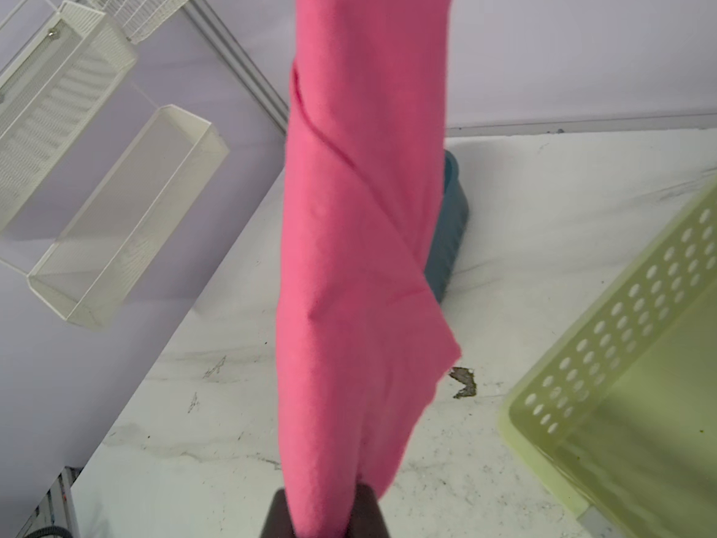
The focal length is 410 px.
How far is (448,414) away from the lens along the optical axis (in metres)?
0.366

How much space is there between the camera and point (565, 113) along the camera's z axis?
487 mm

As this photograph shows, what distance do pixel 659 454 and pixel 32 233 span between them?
754 millimetres

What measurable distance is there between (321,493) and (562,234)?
38.4cm

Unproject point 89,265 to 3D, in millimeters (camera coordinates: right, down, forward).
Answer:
(-429, -5, 621)

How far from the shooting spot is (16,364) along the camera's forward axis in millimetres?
603

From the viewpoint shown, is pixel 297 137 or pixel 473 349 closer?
pixel 297 137

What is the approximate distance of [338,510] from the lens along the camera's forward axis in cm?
7.1

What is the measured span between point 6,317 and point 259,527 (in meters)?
0.504

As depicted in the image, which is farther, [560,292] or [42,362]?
[42,362]

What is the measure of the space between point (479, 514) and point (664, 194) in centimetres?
28.4

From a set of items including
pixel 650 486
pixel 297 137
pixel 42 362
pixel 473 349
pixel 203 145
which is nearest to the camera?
pixel 297 137

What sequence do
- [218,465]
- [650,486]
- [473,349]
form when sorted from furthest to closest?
[218,465]
[473,349]
[650,486]

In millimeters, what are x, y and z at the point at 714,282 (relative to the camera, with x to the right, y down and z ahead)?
(243, 9, 309)

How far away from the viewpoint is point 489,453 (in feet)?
1.089

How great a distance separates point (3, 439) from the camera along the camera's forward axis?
61.3cm

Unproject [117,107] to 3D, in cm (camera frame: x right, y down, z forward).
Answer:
(-38.1, -23.8, 62.0)

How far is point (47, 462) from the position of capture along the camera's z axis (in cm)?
66.1

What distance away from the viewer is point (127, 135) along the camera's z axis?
63.6 cm

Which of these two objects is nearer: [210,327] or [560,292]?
[560,292]

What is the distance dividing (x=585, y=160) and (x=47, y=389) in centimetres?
81.7

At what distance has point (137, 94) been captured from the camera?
0.635 metres

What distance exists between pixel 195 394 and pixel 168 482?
11.3 centimetres
